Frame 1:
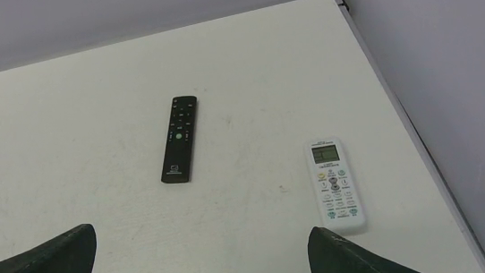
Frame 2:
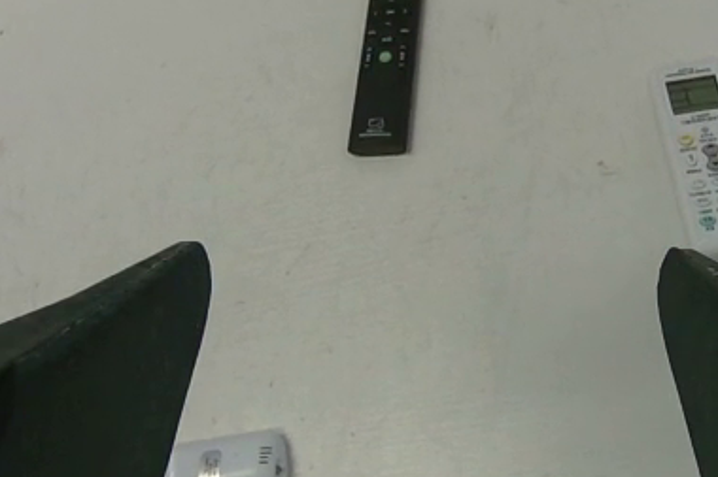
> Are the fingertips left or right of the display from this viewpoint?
left
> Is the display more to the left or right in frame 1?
right
